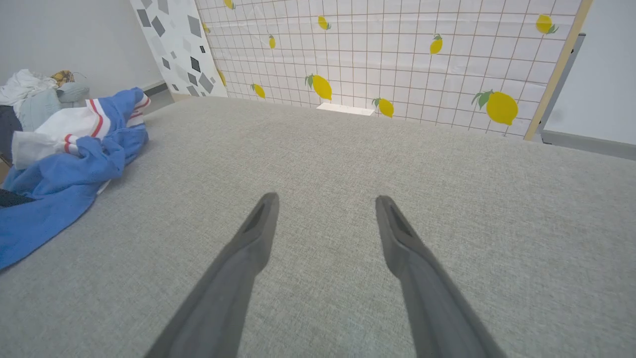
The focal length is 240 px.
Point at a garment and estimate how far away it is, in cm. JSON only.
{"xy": [64, 168], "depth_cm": 23.5}
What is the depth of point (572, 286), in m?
0.129
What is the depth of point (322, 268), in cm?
15.4
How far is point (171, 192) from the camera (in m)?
0.237
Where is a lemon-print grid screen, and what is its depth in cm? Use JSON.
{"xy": [397, 49], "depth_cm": 66.7}
